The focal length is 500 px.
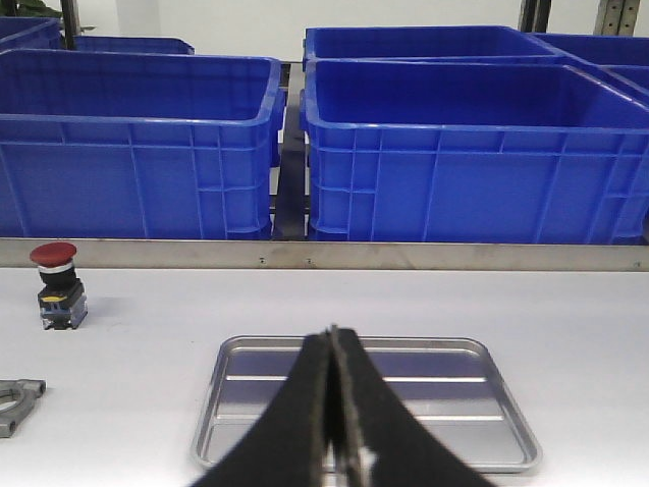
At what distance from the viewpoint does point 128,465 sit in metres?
0.34

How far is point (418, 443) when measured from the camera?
0.235ft

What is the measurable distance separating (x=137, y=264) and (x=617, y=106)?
0.65 m

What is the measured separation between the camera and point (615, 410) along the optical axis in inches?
15.83

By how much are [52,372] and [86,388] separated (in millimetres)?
41

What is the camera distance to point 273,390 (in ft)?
1.33

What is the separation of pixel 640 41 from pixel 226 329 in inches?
41.26

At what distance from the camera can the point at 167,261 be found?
600 mm

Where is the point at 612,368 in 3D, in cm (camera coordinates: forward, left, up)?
(44.9, -25.4, -11.0)

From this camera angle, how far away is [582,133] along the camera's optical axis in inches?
21.15

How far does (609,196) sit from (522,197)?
99mm

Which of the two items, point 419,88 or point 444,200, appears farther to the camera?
point 419,88

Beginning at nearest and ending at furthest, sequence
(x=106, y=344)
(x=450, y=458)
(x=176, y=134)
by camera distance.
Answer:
(x=450, y=458)
(x=106, y=344)
(x=176, y=134)

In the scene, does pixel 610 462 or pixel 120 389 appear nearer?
pixel 610 462

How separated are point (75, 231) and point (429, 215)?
0.41 metres

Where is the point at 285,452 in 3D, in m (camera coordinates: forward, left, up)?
(0.070, 0.005, -0.029)

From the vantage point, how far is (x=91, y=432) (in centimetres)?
36.4

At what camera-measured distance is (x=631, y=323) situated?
518mm

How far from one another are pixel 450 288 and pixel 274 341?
0.733 ft

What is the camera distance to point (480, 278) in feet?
1.95

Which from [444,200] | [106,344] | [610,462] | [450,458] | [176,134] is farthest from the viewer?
[444,200]

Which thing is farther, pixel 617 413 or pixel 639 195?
pixel 639 195

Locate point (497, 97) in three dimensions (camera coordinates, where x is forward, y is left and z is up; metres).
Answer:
(0.821, -0.283, 0.239)
